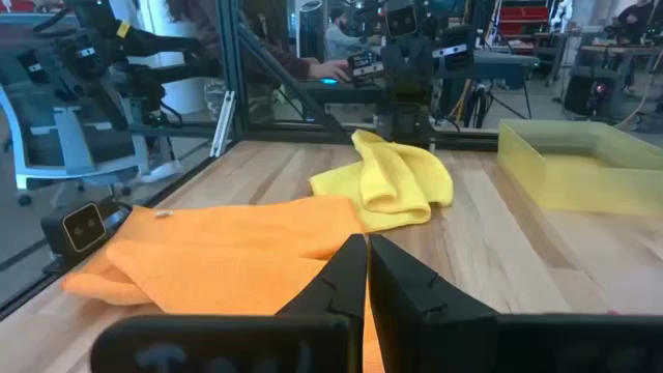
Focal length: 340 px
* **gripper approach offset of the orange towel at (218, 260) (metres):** 0.184
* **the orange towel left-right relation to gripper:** left
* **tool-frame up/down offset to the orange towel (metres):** 0.124 down
